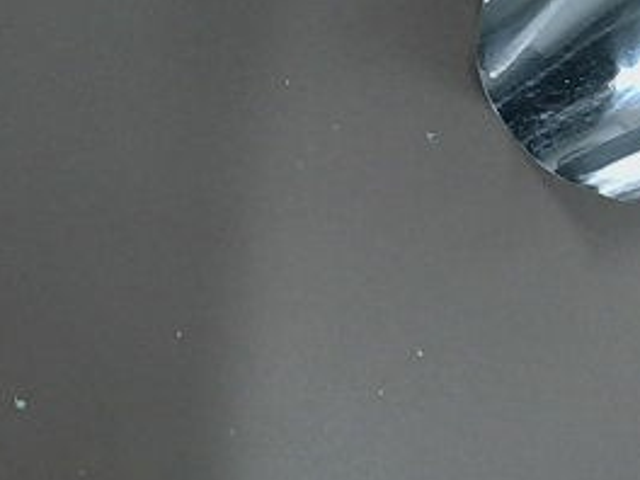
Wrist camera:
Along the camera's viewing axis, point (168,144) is 32.8 centimeters out.
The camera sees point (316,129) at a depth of 32.6 centimeters.
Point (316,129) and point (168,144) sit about 4.4 centimeters from each other.
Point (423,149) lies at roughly 32.6 centimeters from the camera.
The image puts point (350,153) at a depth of 32.7 centimeters.
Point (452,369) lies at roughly 33.3 centimeters from the camera.
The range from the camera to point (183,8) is 32.4 centimeters.
